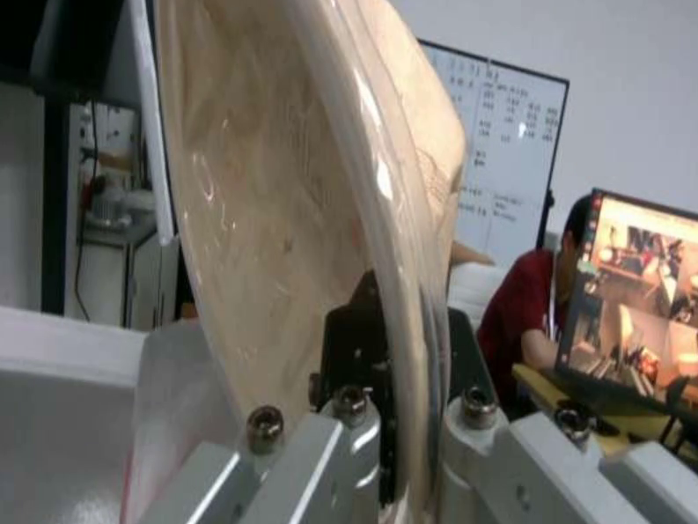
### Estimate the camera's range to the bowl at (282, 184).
0.18 metres

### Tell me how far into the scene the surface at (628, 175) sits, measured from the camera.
2.48 metres

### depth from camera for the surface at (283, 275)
0.19 metres

